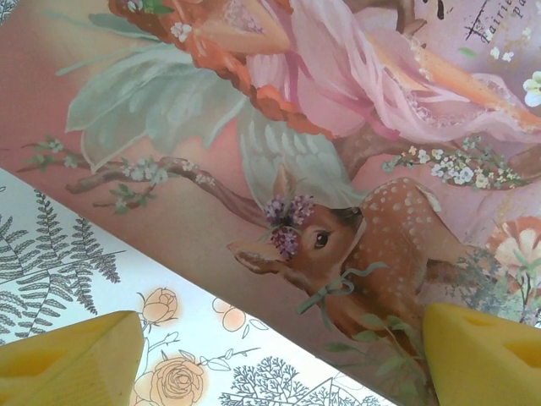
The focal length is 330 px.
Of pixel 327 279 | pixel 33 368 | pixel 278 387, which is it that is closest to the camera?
pixel 33 368

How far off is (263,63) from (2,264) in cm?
17.0

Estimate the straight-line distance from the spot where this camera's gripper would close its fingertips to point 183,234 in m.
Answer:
0.038

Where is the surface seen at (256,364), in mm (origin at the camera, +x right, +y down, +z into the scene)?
(-9, 83, 170)

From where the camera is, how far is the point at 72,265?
0.559 ft

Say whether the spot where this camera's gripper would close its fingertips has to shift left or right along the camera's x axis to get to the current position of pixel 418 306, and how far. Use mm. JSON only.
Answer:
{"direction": "right", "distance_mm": 38}

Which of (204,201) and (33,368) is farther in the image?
(204,201)

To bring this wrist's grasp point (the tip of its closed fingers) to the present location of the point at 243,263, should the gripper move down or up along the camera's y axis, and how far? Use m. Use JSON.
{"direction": "up", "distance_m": 0.017}

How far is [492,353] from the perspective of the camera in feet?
0.212

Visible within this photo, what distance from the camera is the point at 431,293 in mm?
92

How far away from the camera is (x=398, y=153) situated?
9.9 cm

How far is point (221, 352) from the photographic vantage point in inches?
6.68

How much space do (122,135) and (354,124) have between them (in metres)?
0.072

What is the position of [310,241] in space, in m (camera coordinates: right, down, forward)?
(0.011, 0.011, 0.094)

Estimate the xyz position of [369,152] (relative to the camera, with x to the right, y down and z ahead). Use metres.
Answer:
(0.029, -0.015, 0.099)

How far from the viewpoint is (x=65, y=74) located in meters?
0.105

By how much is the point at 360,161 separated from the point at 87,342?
0.276ft

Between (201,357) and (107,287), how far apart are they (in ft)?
0.200

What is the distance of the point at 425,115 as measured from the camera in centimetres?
10.1

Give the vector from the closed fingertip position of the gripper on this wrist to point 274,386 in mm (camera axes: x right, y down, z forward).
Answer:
(-1, 61, 76)

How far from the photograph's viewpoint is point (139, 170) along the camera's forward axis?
10.0cm

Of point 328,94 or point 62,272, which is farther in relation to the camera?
point 62,272

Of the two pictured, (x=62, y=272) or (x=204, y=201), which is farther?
(x=62, y=272)

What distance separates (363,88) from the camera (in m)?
0.100

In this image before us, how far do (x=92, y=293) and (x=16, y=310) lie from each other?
0.039m

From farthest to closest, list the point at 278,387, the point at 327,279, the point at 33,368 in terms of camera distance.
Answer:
the point at 278,387, the point at 327,279, the point at 33,368

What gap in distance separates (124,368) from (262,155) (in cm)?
6.9
